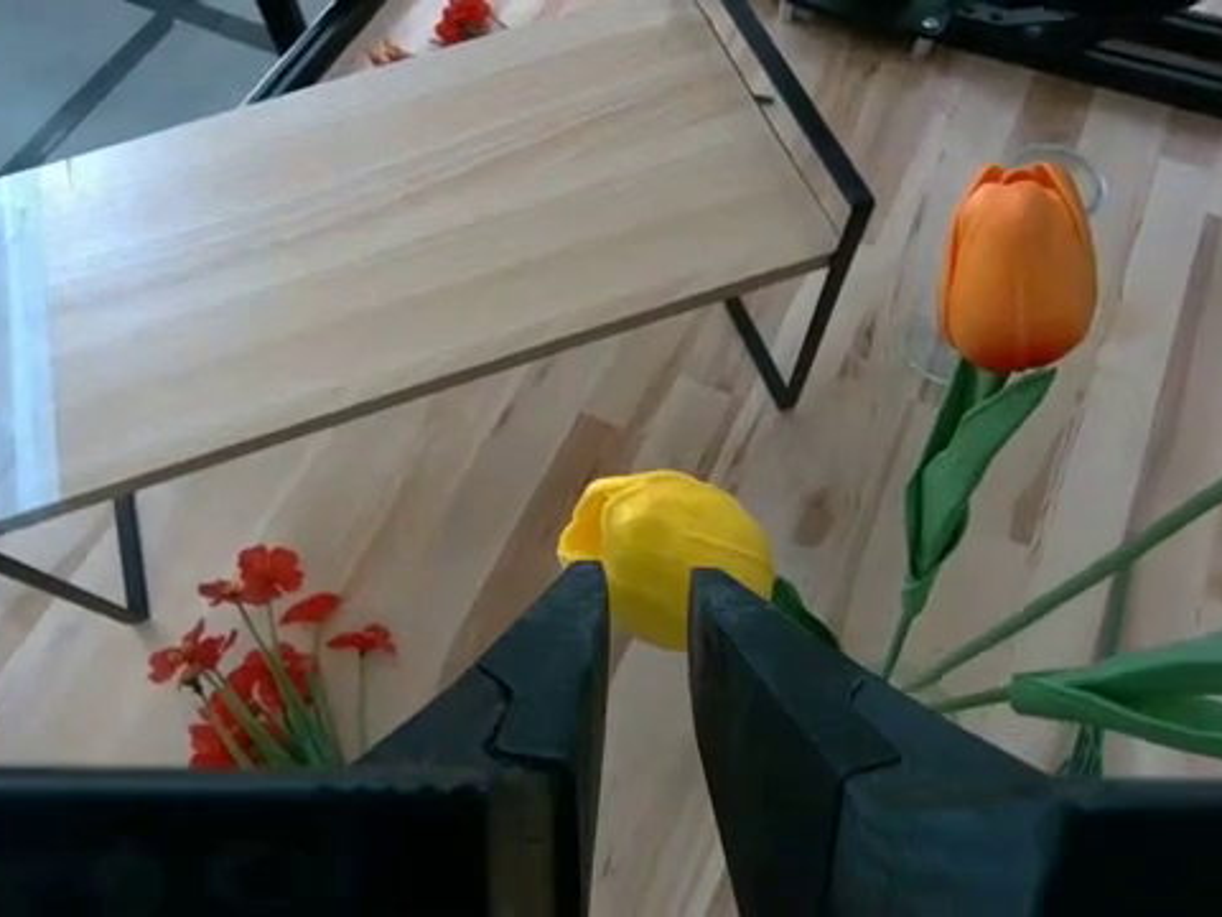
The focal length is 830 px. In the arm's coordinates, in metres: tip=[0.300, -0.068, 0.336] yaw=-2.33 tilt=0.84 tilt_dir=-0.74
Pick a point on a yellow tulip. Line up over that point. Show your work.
Yellow tulip: pixel (670, 546)
Spot straight below the gripper: (621, 823)
Error right in the image ≈ 0.006 m
Error up in the image ≈ 0.025 m
Image right, in the arm's axes = (cos(yaw), sin(yaw)) = (cos(-2.33), sin(-2.33)) = (-0.688, -0.725)
Image up, in the arm's axes = (-sin(yaw), cos(yaw)) = (0.725, -0.688)
Move = error right · image right + error up · image up = 0.006 · (-0.688, -0.725) + 0.025 · (0.725, -0.688) = (0.014, -0.022) m
New position = tip + move = (0.300, -0.068) + (0.014, -0.022) = (0.314, -0.090) m
Length of the move = √(0.014² + (-0.022)²) = 0.026 m
Lined up before the move (within 0.02 m)? 0.026 ≥ 0.02, so no
